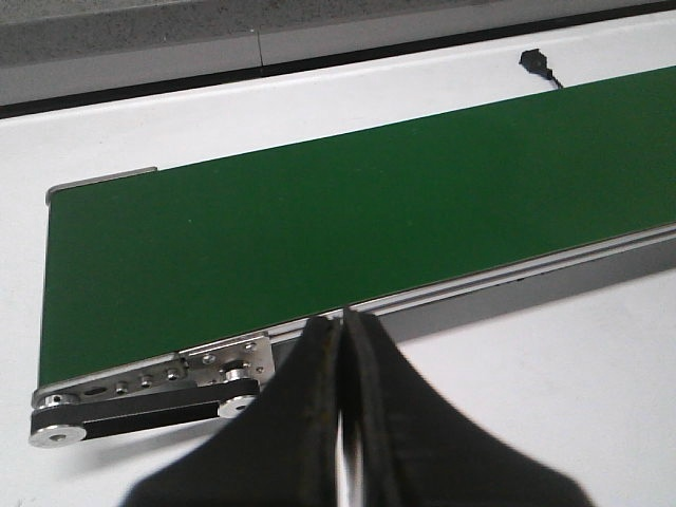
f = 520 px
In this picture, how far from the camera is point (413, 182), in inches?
15.1 in
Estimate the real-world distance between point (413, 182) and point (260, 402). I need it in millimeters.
319 mm
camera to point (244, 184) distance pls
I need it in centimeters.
38.3 cm
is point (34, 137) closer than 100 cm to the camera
Yep
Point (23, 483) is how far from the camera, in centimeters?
32.3 cm
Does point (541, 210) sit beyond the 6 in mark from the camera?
Yep
